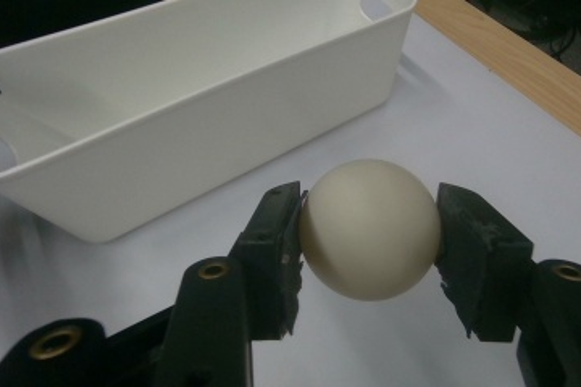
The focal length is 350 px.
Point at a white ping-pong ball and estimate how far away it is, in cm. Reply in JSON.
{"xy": [368, 231], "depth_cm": 8.9}
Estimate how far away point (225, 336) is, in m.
0.056
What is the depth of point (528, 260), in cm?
7.3
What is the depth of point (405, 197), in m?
0.093
